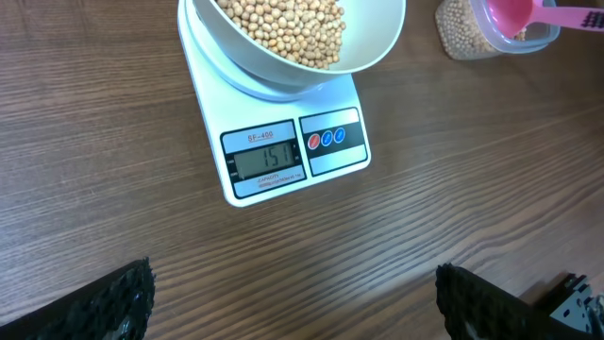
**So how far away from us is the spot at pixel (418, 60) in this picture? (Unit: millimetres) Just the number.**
385

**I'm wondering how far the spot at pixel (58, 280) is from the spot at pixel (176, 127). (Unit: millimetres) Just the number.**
134

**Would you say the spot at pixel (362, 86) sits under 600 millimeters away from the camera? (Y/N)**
Y.

